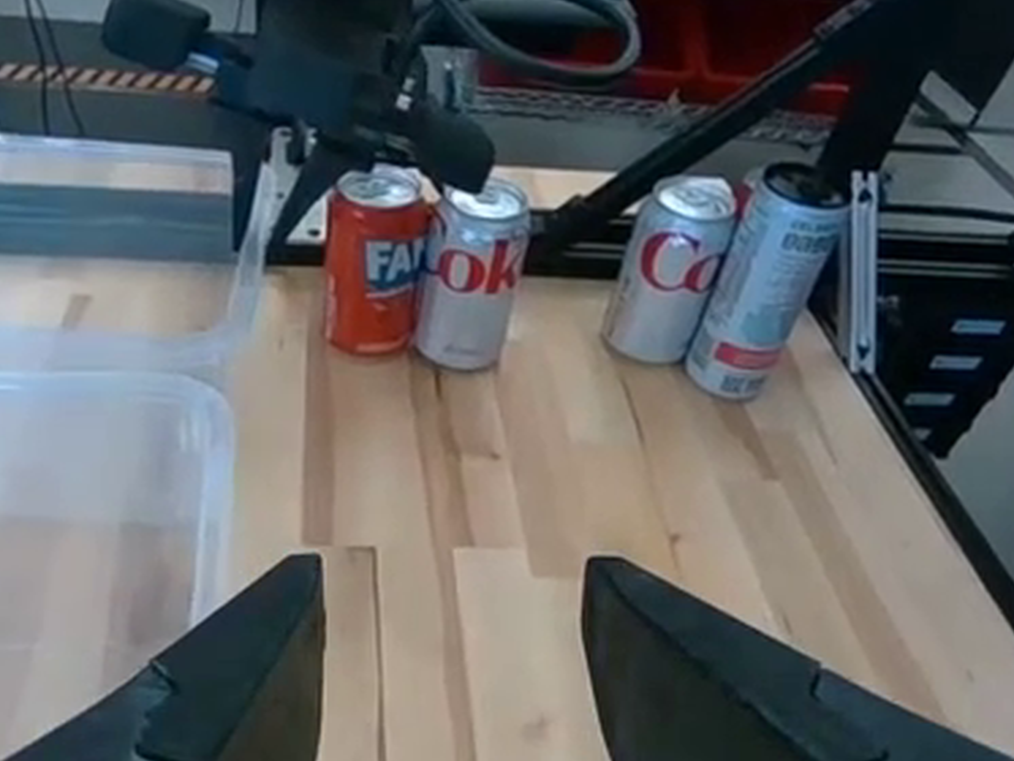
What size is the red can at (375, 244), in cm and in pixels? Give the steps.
Physical size ≈ 12.5 cm
Opposite edges: (364, 354), (383, 170)
Apparent size = sqrt((383 - 364)^2 + (354 - 170)^2) = 185 px
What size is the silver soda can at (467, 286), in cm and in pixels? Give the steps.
Physical size ≈ 12.6 cm
Opposite edges: (450, 365), (492, 179)
Apparent size = sqrt((492 - 450)^2 + (365 - 179)^2) = 191 px
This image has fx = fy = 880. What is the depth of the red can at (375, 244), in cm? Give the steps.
Depth = focal length * physical size / apparent size = 880 * 12.5 / 185 = 59.5 cm
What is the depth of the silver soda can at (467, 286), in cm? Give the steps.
Depth = focal length * physical size / apparent size = 880 * 12.6 / 191 = 58.1 cm
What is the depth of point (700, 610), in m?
0.088
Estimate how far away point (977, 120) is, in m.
3.128
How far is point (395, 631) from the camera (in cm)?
46.7
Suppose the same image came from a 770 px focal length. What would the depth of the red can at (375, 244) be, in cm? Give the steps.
Depth = focal length * physical size / apparent size = 770 * 12.5 / 185 = 52.0 cm
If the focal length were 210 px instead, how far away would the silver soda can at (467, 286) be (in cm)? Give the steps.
Depth = focal length * physical size / apparent size = 210 * 12.6 / 191 = 13.9 cm
